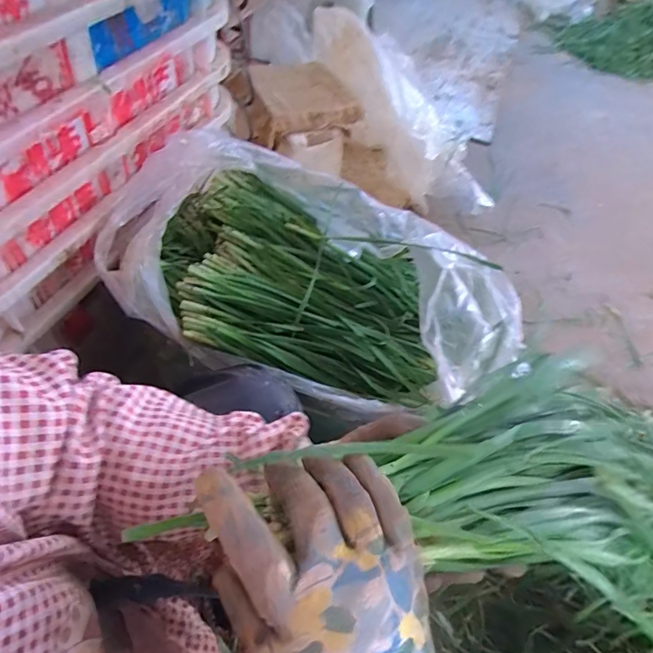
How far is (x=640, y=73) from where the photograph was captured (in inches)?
80.40

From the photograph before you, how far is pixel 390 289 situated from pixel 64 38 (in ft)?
1.650

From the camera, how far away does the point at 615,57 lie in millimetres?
2050

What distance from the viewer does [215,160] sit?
0.666 m

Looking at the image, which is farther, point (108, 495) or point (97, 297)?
point (97, 297)

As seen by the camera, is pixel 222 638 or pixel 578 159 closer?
pixel 222 638

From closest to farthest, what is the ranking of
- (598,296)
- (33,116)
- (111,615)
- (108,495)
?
(108,495)
(111,615)
(33,116)
(598,296)

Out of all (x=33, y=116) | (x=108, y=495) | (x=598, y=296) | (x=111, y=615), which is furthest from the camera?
(x=598, y=296)

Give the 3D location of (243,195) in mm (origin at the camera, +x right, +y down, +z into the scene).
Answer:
(-129, -204, 692)

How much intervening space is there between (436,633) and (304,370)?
44.6cm

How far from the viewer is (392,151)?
1.314m

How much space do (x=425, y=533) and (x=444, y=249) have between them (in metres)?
0.494

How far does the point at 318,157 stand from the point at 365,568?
1.172 meters

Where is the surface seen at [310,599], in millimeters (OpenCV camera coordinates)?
(-7, 127, 206)

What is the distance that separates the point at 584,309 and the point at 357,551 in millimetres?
1223

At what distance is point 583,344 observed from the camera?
113.8cm

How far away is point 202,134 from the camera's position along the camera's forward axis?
2.073ft

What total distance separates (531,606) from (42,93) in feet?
2.999

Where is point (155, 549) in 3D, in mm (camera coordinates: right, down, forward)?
(-164, 214, 425)

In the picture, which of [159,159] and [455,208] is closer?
[159,159]

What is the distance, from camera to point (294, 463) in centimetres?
25.2

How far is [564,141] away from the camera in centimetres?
171.0

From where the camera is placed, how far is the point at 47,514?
27.2cm
